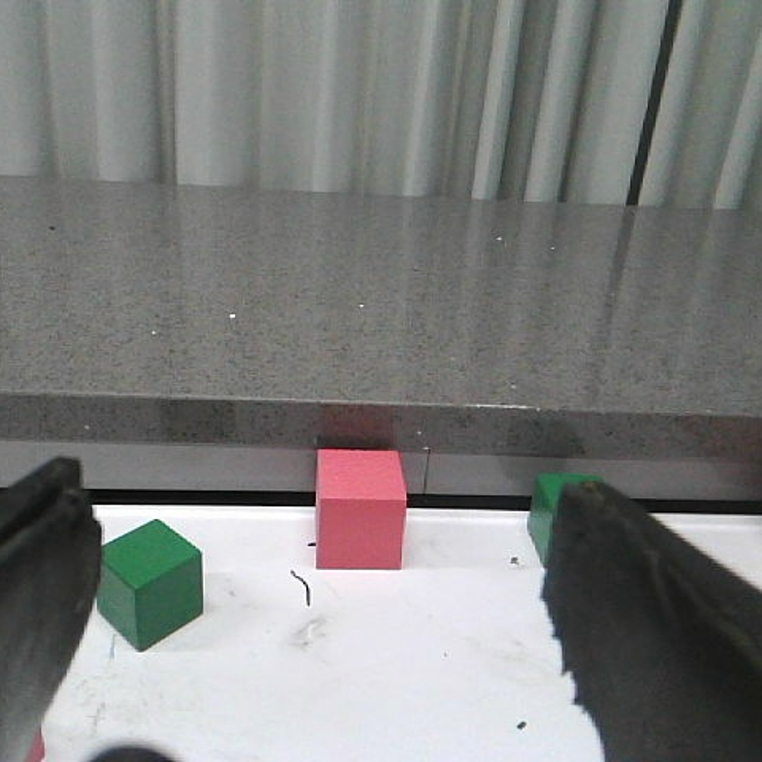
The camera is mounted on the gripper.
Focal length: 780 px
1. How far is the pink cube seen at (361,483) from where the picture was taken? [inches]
about 21.0 in
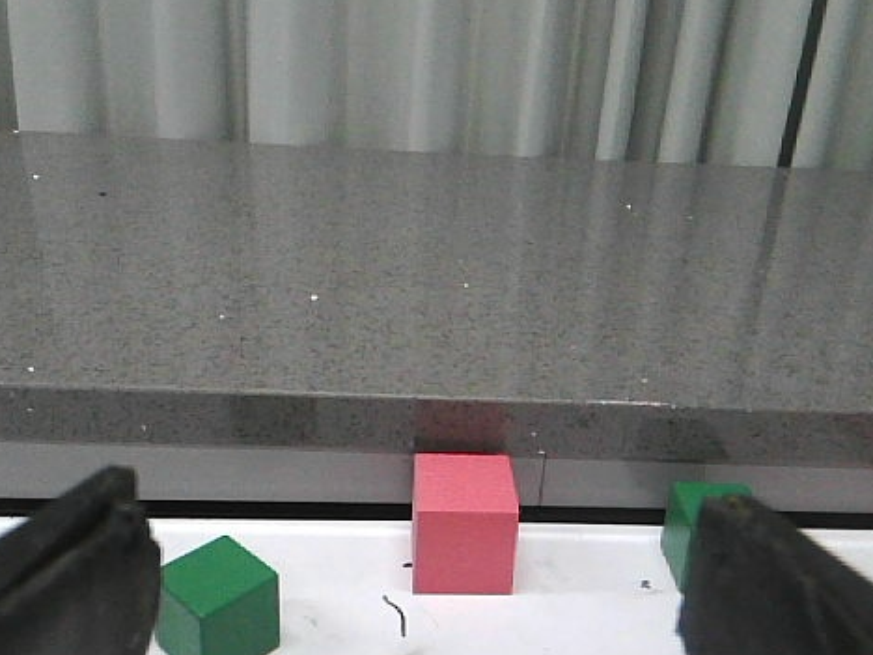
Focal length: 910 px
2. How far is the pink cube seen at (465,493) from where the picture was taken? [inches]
about 21.1 in
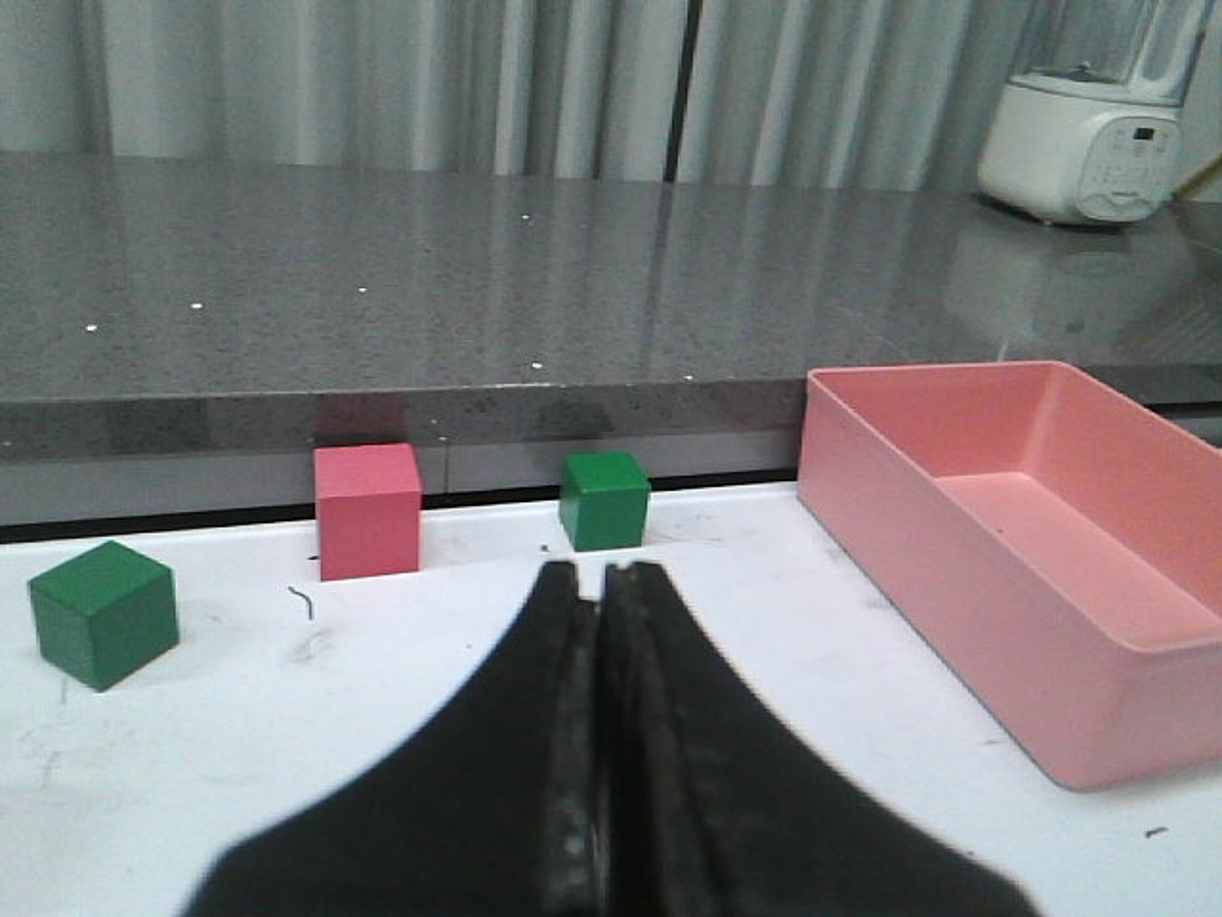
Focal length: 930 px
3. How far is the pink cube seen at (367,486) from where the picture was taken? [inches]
about 22.0 in
